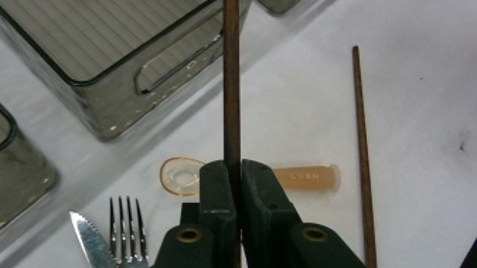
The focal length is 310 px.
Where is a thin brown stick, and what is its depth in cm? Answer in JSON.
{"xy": [363, 148], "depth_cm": 24.7}
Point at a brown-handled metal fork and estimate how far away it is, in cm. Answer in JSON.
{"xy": [128, 231], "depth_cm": 20.5}
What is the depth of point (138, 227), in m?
0.207
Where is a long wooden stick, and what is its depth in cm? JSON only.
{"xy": [231, 135], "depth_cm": 8.9}
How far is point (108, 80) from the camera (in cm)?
16.2
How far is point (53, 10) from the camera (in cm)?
25.5
